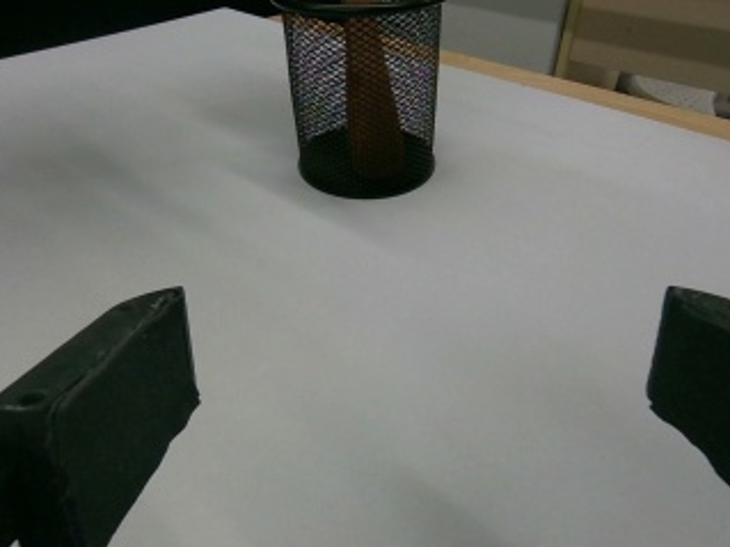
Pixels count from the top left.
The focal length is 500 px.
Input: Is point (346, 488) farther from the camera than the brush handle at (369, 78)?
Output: no
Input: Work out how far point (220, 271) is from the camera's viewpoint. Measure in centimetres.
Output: 23.3 cm
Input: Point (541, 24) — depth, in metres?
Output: 1.325 m
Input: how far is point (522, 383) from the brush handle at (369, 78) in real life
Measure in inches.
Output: 6.3 in
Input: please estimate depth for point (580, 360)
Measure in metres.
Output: 0.190 m
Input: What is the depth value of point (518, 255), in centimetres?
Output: 23.9 cm
